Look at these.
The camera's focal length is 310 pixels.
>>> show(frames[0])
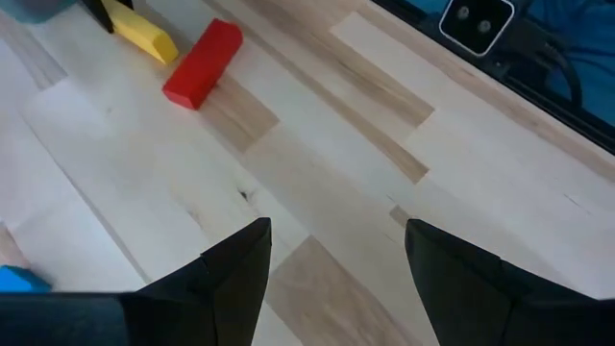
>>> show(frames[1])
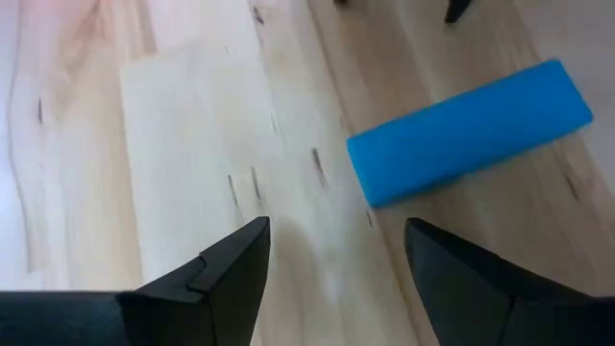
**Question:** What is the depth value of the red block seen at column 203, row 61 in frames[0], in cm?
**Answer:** approximately 23.0 centimetres

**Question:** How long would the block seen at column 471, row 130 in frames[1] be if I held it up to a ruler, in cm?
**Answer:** approximately 7.9 centimetres

